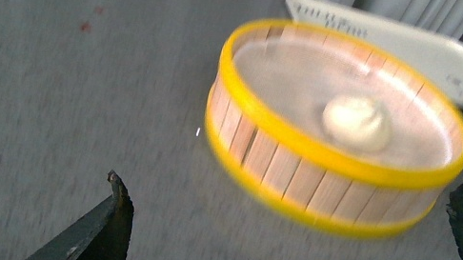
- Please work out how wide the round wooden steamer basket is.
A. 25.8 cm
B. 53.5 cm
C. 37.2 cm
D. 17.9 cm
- D
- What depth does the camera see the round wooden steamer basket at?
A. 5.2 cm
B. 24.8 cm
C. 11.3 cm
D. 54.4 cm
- B
